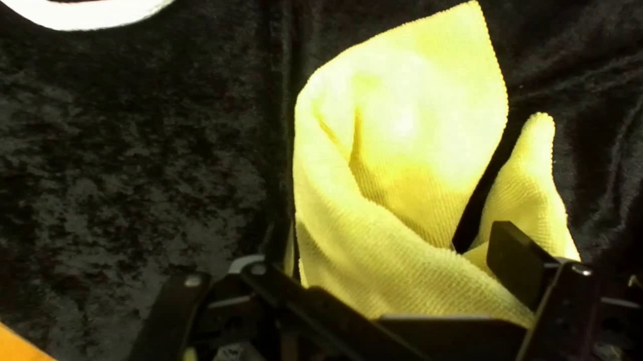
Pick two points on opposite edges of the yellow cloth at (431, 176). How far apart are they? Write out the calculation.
Physical size ≈ 13.0 cm
Opposite edges: (295, 202), (551, 154)
Size in the image = √((551 - 295)² + (202 - 154)²) = 260 px
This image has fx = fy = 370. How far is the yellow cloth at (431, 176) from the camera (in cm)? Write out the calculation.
Distance from the camera = focal length · physical size / size in the image = 370 · 13.0 / 260 = 18.5 cm
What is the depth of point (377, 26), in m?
0.195
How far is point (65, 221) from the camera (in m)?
0.237
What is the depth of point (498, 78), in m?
0.185
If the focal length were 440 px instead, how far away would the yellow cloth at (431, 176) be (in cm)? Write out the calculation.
Distance from the camera = focal length · physical size / size in the image = 440 · 13.0 / 260 = 22.0 cm
